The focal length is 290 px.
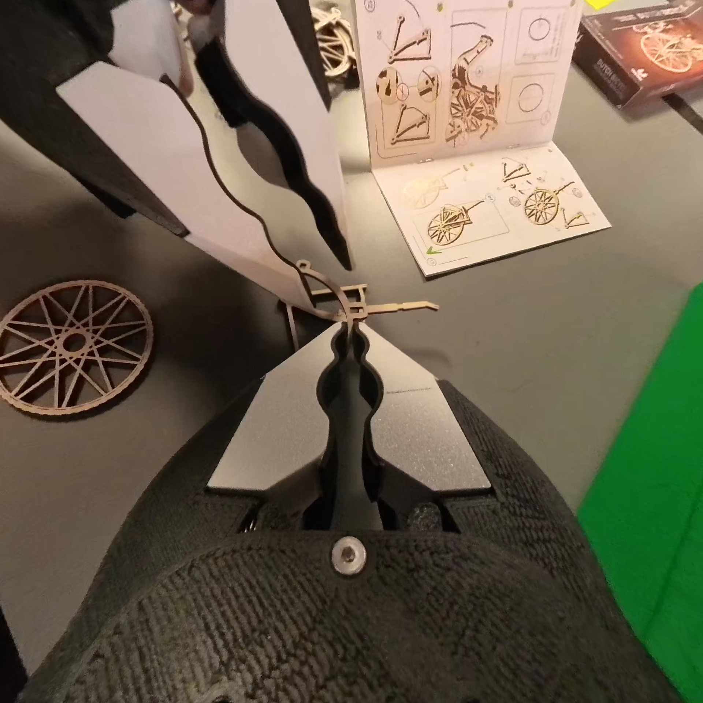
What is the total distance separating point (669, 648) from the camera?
8.6 cm

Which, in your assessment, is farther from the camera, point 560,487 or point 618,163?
point 618,163

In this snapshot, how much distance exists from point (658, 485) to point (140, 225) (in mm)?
282

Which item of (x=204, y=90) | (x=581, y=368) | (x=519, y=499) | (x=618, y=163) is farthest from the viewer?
(x=618, y=163)

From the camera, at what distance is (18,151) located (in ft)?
0.55

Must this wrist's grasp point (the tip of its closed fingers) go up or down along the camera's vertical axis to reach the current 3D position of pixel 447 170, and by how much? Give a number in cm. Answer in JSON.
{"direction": "up", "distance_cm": 11.7}

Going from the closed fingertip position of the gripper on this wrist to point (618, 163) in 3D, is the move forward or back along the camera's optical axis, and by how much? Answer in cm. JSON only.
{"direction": "forward", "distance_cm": 9.5}

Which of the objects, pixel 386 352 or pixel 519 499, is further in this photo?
pixel 386 352

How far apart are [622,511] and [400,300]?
14.3 centimetres

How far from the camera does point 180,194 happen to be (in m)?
0.09

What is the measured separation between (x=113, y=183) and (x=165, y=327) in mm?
80

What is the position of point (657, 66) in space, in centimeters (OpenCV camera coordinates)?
(27.9, -26.0, 26.9)

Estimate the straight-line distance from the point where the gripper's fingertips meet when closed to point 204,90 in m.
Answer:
0.20

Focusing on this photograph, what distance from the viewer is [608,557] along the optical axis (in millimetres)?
121

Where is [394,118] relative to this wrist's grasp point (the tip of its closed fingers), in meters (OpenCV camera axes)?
(0.029, -0.140, 0.040)

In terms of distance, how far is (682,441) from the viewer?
132mm

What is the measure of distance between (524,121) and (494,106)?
3.3 centimetres

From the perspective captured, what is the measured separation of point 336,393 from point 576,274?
186mm

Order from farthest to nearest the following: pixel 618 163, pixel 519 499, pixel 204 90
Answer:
1. pixel 618 163
2. pixel 204 90
3. pixel 519 499

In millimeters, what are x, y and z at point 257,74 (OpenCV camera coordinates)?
(-30, -90, 96)

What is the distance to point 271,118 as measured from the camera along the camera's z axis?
4.13 inches

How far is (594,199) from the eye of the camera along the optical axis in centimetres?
22.9

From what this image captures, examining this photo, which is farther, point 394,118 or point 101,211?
point 394,118

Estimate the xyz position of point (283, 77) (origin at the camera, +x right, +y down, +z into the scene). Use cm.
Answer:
(-2.3, -9.3, 10.0)

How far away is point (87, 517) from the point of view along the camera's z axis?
0.12 meters

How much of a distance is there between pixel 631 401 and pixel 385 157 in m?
0.22

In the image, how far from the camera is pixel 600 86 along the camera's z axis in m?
0.28
